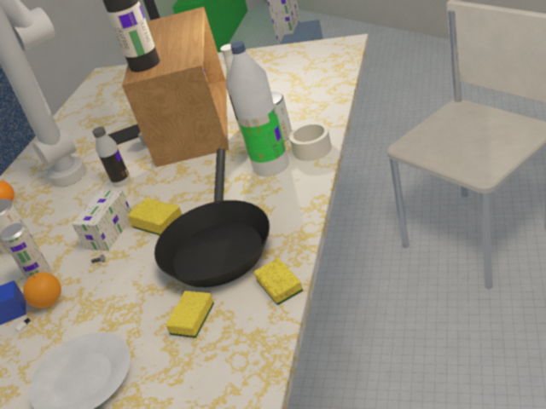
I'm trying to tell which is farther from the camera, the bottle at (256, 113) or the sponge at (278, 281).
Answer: I think the bottle.
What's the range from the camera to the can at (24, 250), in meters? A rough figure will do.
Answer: 1.3 m or so.
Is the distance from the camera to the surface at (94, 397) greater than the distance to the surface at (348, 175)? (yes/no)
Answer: No.
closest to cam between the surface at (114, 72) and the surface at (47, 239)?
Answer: The surface at (47, 239) is nearer the lens.
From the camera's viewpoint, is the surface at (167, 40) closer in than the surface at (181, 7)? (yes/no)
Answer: Yes.
